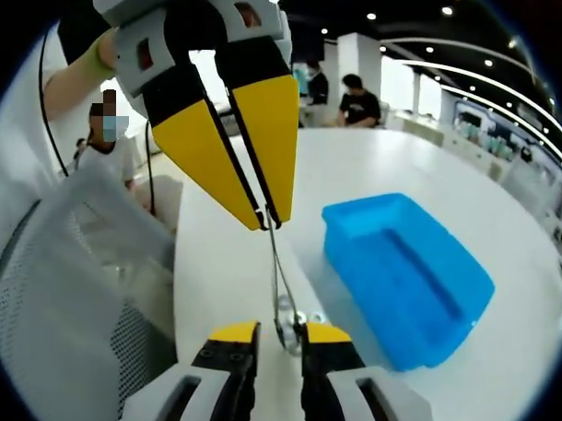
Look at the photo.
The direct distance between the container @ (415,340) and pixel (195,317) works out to 18 centimetres.
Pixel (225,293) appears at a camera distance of 17 centimetres.
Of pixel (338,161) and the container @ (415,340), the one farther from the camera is pixel (338,161).
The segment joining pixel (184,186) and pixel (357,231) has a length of 34 centimetres.
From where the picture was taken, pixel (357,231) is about 22 centimetres away.
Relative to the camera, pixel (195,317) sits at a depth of 15 centimetres.
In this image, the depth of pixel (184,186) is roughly 38 centimetres.
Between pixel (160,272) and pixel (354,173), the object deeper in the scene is pixel (354,173).
